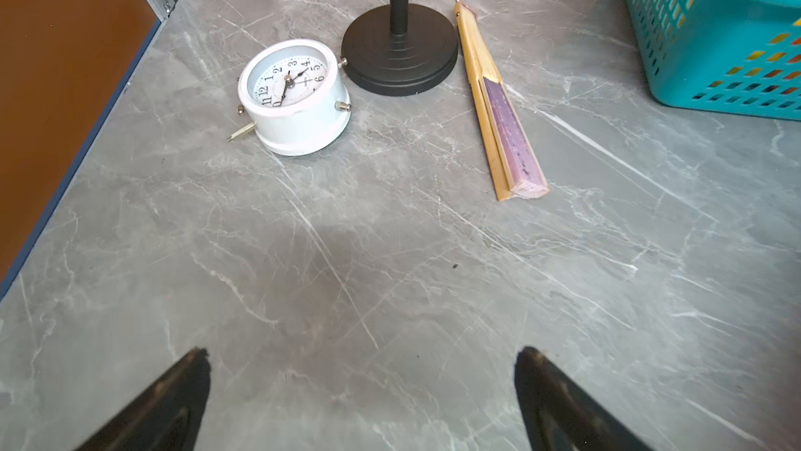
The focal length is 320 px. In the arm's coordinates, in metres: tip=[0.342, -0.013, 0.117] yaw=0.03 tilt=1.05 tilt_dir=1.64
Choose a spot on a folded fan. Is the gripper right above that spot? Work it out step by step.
Folded fan: at (504, 124)
Where the gripper would land: (374, 387)
Error right in the picture ~ 0.106 m
Error up in the picture ~ 0.159 m
Picture right, in the arm's axes = (cos(yaw), sin(yaw)) = (cos(0.03), sin(0.03)) = (1.000, 0.030)
Picture up, in the arm's axes = (-sin(yaw), cos(yaw)) = (-0.030, 1.000)
Move = error right * picture right + error up * picture up = 0.106 * (1.000, 0.030) + 0.159 * (-0.030, 1.000) = (0.101, 0.162) m
Goal = tip + move = (0.342, -0.013) + (0.101, 0.162) = (0.443, 0.149) m
Distance to move = sqrt(0.101**2 + 0.162**2) = 0.191 m
Lined up (within 0.02 m)? 0.191 >= 0.02, so no
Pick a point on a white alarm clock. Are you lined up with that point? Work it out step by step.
White alarm clock: at (295, 95)
Where the gripper would land: (374, 387)
Error right in the picture ~ -0.055 m
Error up in the picture ~ 0.182 m
Picture right, in the arm's axes = (cos(yaw), sin(yaw)) = (cos(0.03), sin(0.03)) = (1.000, 0.030)
Picture up, in the arm's axes = (-sin(yaw), cos(yaw)) = (-0.030, 1.000)
Move = error right * picture right + error up * picture up = -0.055 * (1.000, 0.030) + 0.182 * (-0.030, 1.000) = (-0.060, 0.180) m
Goal = tip + move = (0.342, -0.013) + (-0.060, 0.180) = (0.282, 0.167) m
Distance to move = sqrt((-0.060)**2 + 0.180**2) = 0.190 m
Lined up (within 0.02 m)? 0.190 >= 0.02, so no
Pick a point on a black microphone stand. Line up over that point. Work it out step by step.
Black microphone stand: at (399, 50)
Where the gripper would land: (374, 387)
Error right in the picture ~ 0.033 m
Error up in the picture ~ 0.250 m
Picture right, in the arm's axes = (cos(yaw), sin(yaw)) = (cos(0.03), sin(0.03)) = (1.000, 0.030)
Picture up, in the arm's axes = (-sin(yaw), cos(yaw)) = (-0.030, 1.000)
Move = error right * picture right + error up * picture up = 0.033 * (1.000, 0.030) + 0.250 * (-0.030, 1.000) = (0.026, 0.251) m
Goal = tip + move = (0.342, -0.013) + (0.026, 0.251) = (0.368, 0.238) m
Distance to move = sqrt(0.026**2 + 0.251**2) = 0.252 m
Lined up before moving (within 0.02 m)? 0.252 >= 0.02, so no
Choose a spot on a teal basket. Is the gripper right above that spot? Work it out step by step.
Teal basket: at (705, 31)
Where the gripper would land: (374, 387)
Error right in the picture ~ 0.221 m
Error up in the picture ~ 0.175 m
Picture right, in the arm's axes = (cos(yaw), sin(yaw)) = (cos(0.03), sin(0.03)) = (1.000, 0.030)
Picture up, in the arm's axes = (-sin(yaw), cos(yaw)) = (-0.030, 1.000)
Move = error right * picture right + error up * picture up = 0.221 * (1.000, 0.030) + 0.175 * (-0.030, 1.000) = (0.216, 0.182) m
Goal = tip + move = (0.342, -0.013) + (0.216, 0.182) = (0.558, 0.169) m
Distance to move = sqrt(0.216**2 + 0.182**2) = 0.282 m
Lined up (within 0.02 m)? 0.282 >= 0.02, so no
